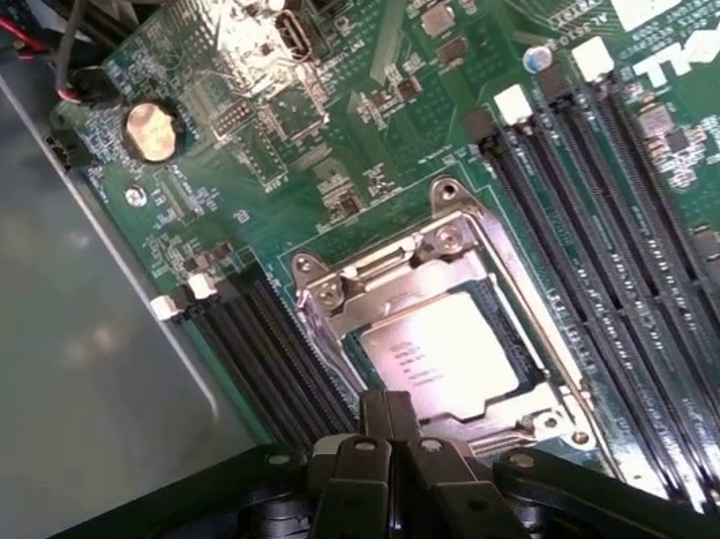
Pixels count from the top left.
Query: how far is the surface at (11, 139) from the silvery cpu cover at (362, 282) in real life
Give it in millimetres.
Result: 133 millimeters
Query: How much further from the lens than the surface at (93, 470) is the surface at (353, 361) (millimetres)?
Result: 29 millimeters more distance.
Query: How far back from the lens is the silvery cpu cover at (362, 282) (millimetres)?
Result: 176 millimeters.
Query: is the camera less than 300 millimeters away from the surface at (661, 33)
Result: Yes
